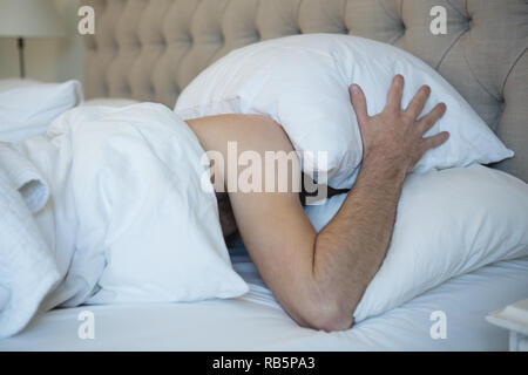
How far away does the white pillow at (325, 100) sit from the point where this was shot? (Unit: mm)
1419mm
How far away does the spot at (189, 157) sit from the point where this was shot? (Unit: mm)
1343mm
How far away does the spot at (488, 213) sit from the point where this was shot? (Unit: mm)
1394mm
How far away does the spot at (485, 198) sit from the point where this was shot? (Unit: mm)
1412mm
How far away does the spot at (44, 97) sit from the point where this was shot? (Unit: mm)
1869mm
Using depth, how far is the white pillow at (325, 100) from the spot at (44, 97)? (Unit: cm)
76.9cm
